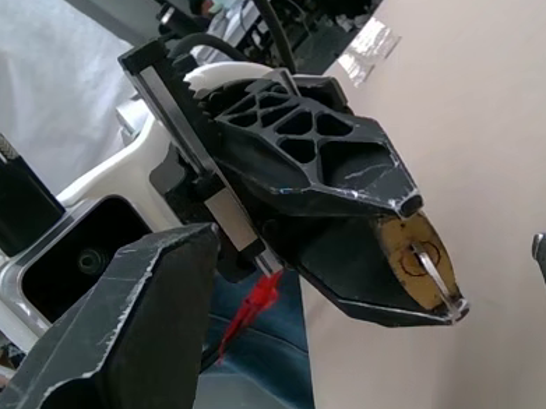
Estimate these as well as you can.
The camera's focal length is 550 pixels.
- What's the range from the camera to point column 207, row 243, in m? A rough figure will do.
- 0.10 meters
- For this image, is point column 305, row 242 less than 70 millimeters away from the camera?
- no
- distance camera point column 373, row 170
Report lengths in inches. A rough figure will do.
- 4 inches
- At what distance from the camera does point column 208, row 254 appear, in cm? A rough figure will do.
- 10 centimeters
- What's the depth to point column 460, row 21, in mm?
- 423 millimeters
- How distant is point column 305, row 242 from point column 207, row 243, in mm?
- 71 millimeters
